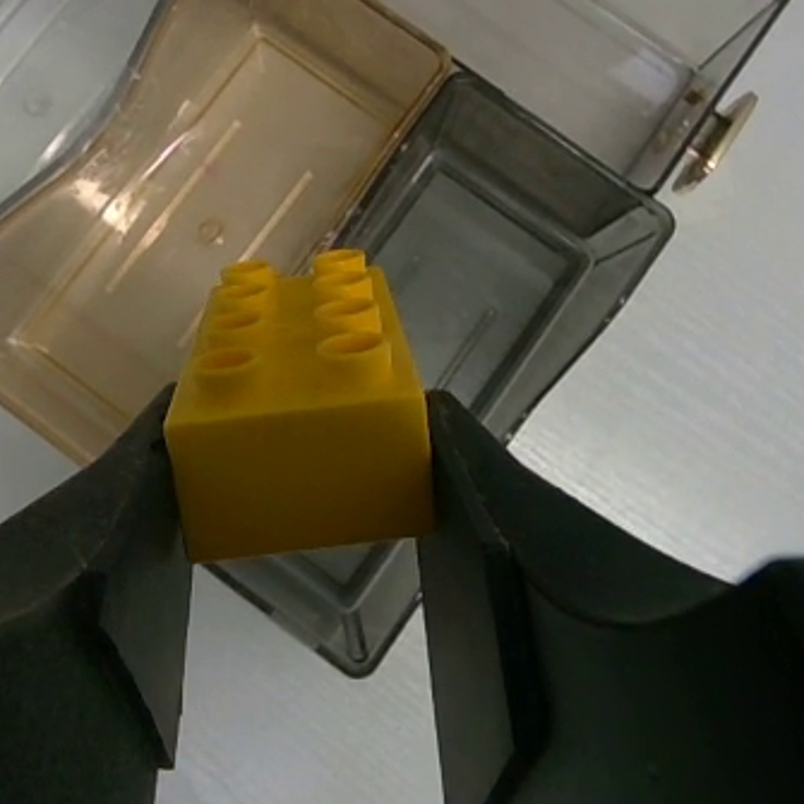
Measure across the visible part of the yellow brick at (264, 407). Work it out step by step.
Actual size ≈ 3.1 cm
Edge pixels: (166, 421), (420, 386)
Size in pixels = √((420 - 166)² + (421 - 386)²) = 256 px
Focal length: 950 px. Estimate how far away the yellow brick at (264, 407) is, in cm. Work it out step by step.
Distance from the camera = focal length · actual size / size in pixels = 950 · 3.1 / 256 = 11.5 cm
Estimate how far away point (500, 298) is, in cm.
33.2
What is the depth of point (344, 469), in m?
0.11
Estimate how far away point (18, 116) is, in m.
0.34
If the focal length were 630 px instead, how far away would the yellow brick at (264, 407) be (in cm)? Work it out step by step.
Distance from the camera = focal length · actual size / size in pixels = 630 · 3.1 / 256 = 7.6 cm
